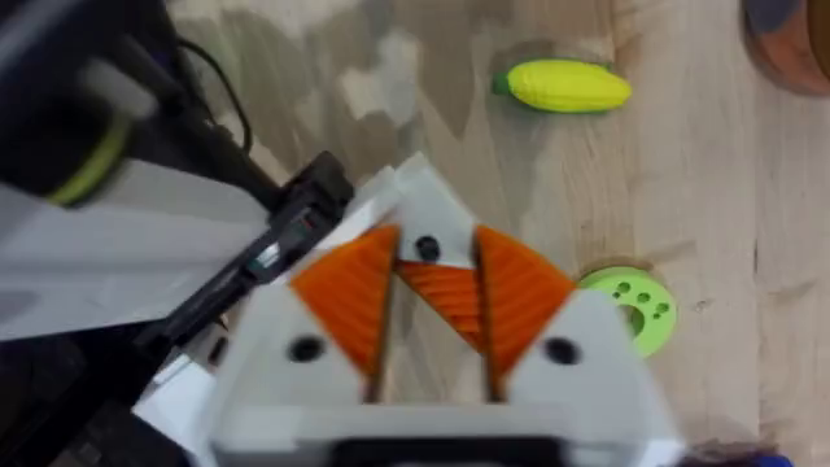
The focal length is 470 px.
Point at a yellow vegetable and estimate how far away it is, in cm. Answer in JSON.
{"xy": [572, 86], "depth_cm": 29.9}
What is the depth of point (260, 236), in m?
0.169
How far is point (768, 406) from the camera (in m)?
0.423
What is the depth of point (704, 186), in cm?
35.1
